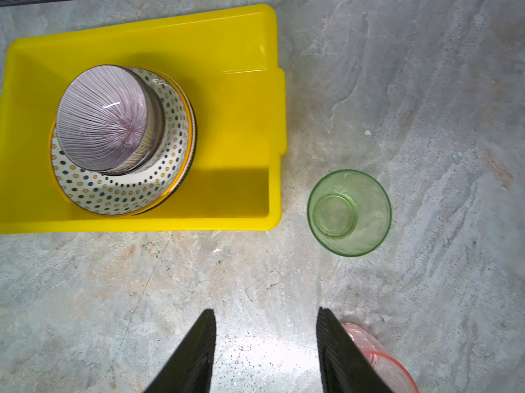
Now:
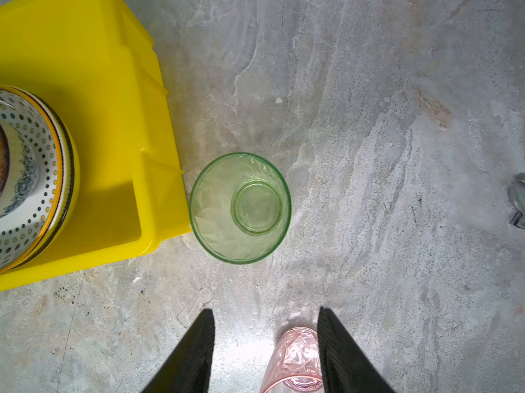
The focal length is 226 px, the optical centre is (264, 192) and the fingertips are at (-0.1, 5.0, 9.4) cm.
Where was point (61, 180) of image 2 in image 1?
[188, 155]
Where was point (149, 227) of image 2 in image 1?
[276, 209]
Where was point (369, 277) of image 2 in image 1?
[419, 296]
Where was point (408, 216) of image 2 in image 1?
[461, 253]
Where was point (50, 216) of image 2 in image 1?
[174, 181]
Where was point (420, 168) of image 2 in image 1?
[479, 216]
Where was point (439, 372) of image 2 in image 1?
[467, 391]
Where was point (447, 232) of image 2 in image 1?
[493, 274]
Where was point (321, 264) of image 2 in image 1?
[379, 276]
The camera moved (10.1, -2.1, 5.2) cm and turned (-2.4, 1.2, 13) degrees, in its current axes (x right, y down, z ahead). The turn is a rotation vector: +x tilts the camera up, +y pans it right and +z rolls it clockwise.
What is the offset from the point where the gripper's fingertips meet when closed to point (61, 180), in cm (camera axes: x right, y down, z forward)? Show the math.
Match in image 1: (188, 155)
Lens distortion: small
Without the rotation = (188, 155) rotated by (2.4, -1.2, -13) degrees = (175, 164)
Shift in x = 175 - 61 = 114 px
Pixels from centre = 175 - 264 = -89 px
Depth = (focal length × move right - pixels from centre × move ahead) / shift = (226 × 10.1 - (-89) × 5.2) / 114 = (2282.6 - (-462.8)) / 114 = 2745.4 / 114 = 24.1 cm
Right of the camera ≈ -21.9 cm
Down from the camera ≈ -1.3 cm
Offset = (right, down, depth) - fingertips = (-21.9, -1.3, 24.1) - (-0.1, 5.0, 9.4) = (-21.8, -6.3, 14.7) cm
If I closed now, would that point be between the fingertips? no
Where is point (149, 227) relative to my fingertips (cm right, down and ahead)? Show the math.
Match in image 1: (276, 209)
Lens distortion: small
Without the rotation = (276, 209) rotated by (2.4, -1.2, -13) degrees = (274, 197)
Shift in x = 274 - 149 = 125 px
Pixels from centre = 274 - 264 = 10 px
Depth = (focal length × move right - pixels from centre × move ahead) / shift = (226 × 10.1 - 10 × 5.2) / 125 = (2282.6 - 52) / 125 = 2230.6 / 125 = 17.8 cm
Right of the camera ≈ -9.2 cm
Down from the camera ≈ 2.6 cm
Offset = (right, down, depth) - fingertips = (-9.2, 2.6, 17.8) - (-0.1, 5.0, 9.4) = (-9.1, -2.4, 8.4) cm
If I closed now, would that point be between the fingertips? no
